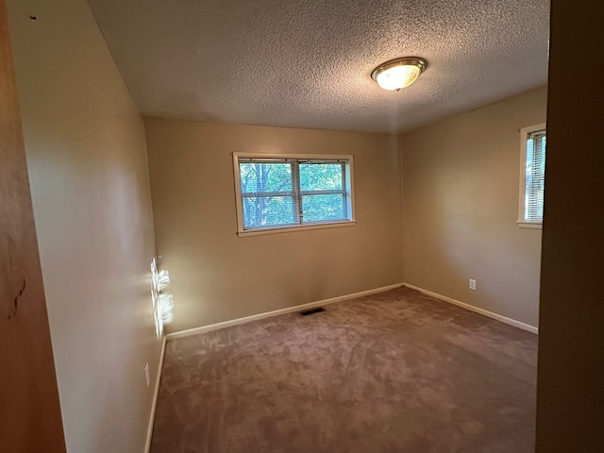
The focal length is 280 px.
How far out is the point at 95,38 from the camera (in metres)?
1.32

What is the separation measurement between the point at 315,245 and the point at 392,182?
4.93 ft

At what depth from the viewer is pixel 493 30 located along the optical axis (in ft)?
5.28

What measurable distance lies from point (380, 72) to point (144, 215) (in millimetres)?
2146

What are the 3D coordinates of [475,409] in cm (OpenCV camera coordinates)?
(111, 118, 182)

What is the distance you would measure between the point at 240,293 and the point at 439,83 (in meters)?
2.88

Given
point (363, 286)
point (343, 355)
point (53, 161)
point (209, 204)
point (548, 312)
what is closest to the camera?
point (548, 312)

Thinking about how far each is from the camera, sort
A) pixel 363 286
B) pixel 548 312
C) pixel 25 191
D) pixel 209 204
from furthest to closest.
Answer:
pixel 363 286
pixel 209 204
pixel 548 312
pixel 25 191

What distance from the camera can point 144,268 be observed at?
2.09 meters

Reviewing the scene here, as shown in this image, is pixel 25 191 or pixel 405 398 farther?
pixel 405 398

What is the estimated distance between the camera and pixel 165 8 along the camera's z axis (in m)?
1.32

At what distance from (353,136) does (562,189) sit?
346cm

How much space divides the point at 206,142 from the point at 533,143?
10.6ft

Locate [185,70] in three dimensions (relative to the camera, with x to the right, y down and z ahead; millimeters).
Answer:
(-781, -1047, 1899)

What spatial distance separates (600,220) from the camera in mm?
525

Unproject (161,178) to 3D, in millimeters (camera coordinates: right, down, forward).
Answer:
(-1439, -489, 2910)

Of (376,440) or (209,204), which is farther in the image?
(209,204)

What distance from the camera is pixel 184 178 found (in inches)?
118

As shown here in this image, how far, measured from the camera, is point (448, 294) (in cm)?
363

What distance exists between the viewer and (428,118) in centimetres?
336

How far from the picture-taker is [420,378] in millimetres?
2146

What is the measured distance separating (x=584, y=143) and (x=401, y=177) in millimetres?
3773

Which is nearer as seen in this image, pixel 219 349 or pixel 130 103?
pixel 130 103
